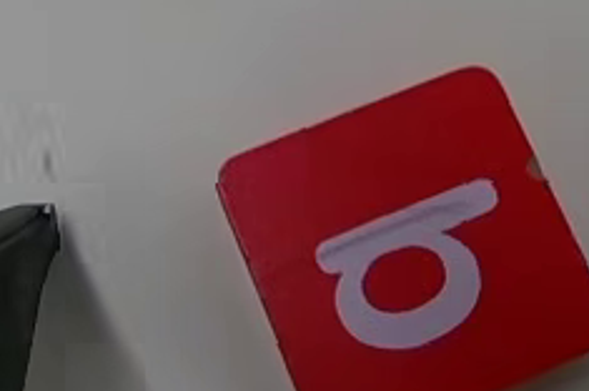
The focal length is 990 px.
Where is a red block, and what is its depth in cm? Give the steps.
Location: (419, 274)
Endpoints: (268, 315), (555, 200)
Apparent size = sqrt((555 - 268)^2 + (315 - 200)^2) = 309 px
True size: about 2.9 cm
Depth = focal length * true size / apparent size = 990 * 2.9 / 309 = 9.3 cm
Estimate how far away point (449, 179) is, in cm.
9.4
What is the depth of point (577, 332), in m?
0.092
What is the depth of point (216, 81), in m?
0.111
